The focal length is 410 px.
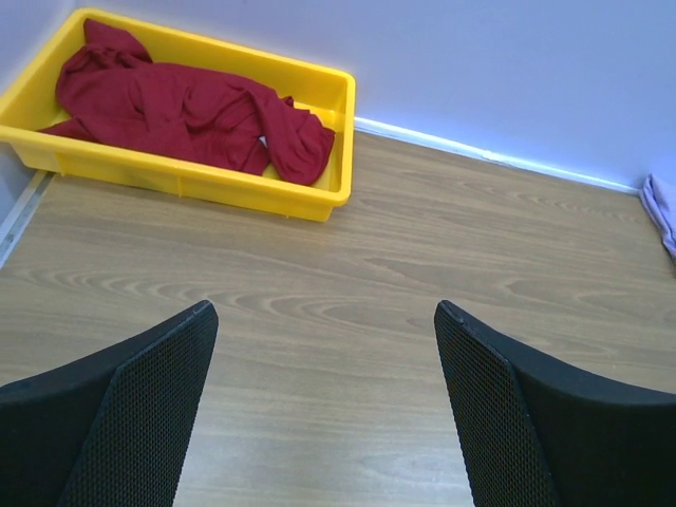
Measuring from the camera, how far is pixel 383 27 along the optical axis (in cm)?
53.9

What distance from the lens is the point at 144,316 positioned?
39.7 cm

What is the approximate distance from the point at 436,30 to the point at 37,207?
51.9cm

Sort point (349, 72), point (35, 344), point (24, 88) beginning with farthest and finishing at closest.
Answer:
point (349, 72) > point (24, 88) > point (35, 344)

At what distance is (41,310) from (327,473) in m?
0.300

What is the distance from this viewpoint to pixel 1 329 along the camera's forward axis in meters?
0.361

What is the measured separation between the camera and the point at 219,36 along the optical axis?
56.3 cm

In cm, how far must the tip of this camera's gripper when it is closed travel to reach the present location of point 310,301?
30.2

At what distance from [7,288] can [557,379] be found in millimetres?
464

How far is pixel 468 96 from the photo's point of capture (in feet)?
2.001

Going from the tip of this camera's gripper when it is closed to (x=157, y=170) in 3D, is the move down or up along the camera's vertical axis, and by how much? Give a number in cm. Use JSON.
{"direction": "up", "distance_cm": 11.2}

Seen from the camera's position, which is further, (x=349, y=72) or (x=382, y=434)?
(x=349, y=72)

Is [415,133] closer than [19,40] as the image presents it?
No

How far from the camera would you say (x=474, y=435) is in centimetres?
10.9

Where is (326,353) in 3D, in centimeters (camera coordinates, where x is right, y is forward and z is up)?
(-1.4, 42.1, -9.6)

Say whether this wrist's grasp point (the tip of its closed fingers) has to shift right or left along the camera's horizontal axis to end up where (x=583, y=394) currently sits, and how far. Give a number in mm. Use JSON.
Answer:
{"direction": "right", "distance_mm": 46}

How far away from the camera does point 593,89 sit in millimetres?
588

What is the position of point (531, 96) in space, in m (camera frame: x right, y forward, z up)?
(0.281, 0.604, 0.238)

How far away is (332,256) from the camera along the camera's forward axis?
488mm

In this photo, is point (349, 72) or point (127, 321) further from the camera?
point (349, 72)

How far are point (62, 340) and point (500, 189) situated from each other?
1.930 ft

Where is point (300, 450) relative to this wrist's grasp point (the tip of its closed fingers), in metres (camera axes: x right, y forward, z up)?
(-0.029, 0.216, -0.152)

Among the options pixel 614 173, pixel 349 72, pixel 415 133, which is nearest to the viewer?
pixel 349 72

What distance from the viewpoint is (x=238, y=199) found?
1.558ft

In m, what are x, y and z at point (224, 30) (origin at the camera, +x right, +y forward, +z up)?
(-0.158, 0.556, 0.310)

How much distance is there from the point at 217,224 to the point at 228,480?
0.264m

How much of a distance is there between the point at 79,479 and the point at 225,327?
345 millimetres
